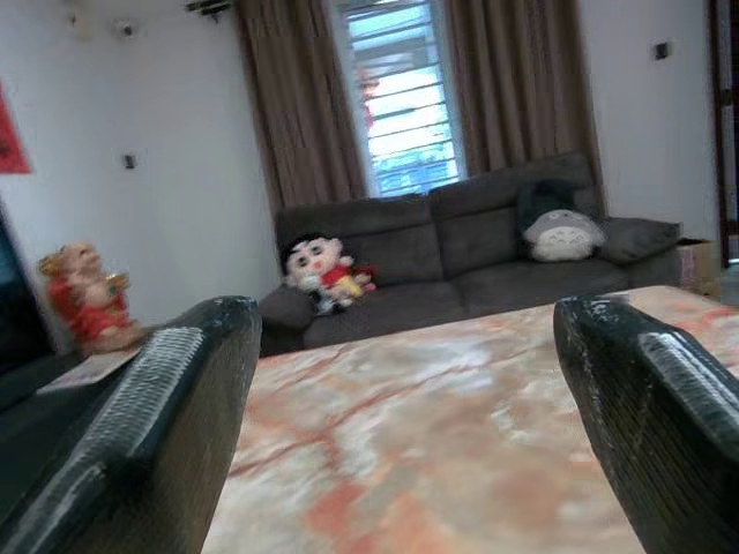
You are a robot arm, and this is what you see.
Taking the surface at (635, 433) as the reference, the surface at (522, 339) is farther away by 22.7 inches.
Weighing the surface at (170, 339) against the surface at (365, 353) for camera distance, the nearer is the surface at (170, 339).
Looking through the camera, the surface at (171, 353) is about 2.6 inches away.
